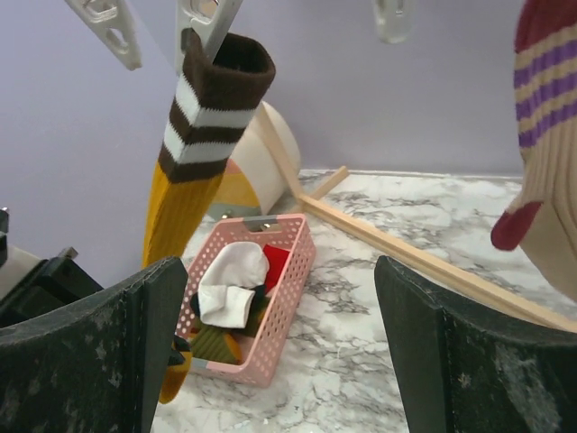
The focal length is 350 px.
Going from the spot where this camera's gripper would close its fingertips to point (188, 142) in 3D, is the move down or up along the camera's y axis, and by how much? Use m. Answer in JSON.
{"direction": "up", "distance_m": 0.055}

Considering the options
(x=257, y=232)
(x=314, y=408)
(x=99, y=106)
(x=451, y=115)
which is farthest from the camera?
(x=99, y=106)

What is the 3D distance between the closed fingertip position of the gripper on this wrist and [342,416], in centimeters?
38.4

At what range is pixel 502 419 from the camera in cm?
6.3

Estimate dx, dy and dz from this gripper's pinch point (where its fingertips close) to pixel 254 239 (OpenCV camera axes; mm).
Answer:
(-69, 22, 578)

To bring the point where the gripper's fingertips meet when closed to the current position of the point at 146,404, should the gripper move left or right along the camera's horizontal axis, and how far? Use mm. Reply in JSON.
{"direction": "left", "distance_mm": 40}

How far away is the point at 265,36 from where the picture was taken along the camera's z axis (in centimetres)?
69.6

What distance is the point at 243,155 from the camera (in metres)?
0.657

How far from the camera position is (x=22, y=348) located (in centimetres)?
6.1

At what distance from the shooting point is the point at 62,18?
0.704 m

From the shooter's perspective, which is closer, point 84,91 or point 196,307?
point 196,307

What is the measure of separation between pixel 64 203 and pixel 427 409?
32.65 inches

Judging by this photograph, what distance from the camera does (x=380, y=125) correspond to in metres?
0.712

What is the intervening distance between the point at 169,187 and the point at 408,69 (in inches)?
21.59

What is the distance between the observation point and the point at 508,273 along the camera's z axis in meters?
0.500

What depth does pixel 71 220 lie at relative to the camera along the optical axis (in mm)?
751

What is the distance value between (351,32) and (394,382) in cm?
55.4

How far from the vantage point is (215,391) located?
54.3cm

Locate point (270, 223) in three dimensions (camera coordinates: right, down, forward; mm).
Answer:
(-39, 8, 673)

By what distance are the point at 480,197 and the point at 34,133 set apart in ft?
2.794

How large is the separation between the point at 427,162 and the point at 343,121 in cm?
19.3

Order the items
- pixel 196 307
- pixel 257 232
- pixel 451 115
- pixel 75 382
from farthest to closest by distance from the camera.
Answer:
pixel 257 232 → pixel 451 115 → pixel 196 307 → pixel 75 382

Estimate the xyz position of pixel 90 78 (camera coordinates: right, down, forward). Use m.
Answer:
(-0.433, -0.302, 0.754)

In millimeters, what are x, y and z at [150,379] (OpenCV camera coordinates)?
(-45, 51, 112)

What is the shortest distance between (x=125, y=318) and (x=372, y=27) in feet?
2.034

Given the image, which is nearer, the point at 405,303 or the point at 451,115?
the point at 405,303

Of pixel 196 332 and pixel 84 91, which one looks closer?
pixel 196 332
